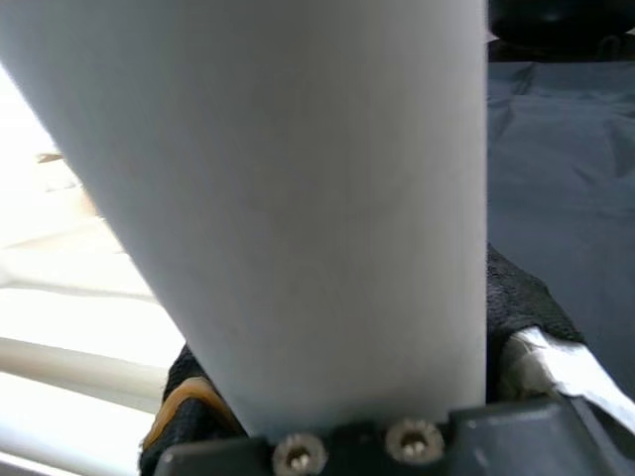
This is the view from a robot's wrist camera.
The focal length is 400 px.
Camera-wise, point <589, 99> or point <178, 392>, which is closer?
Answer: point <178, 392>
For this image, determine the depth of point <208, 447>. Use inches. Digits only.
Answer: 2.4
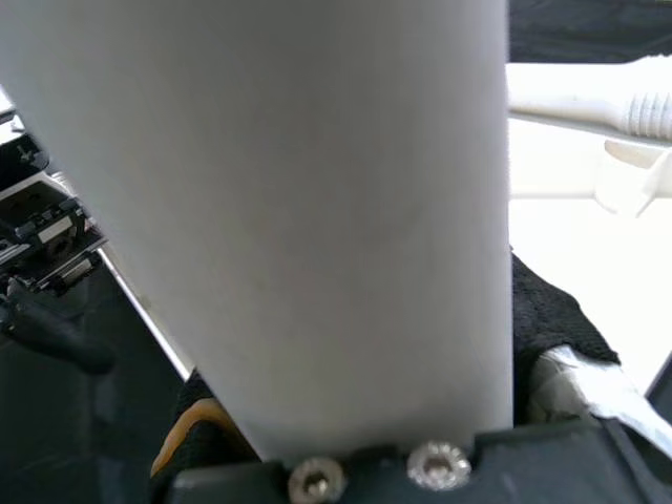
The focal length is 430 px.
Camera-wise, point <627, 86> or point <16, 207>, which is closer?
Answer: point <16, 207>
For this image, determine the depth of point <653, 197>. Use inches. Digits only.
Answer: 10.8
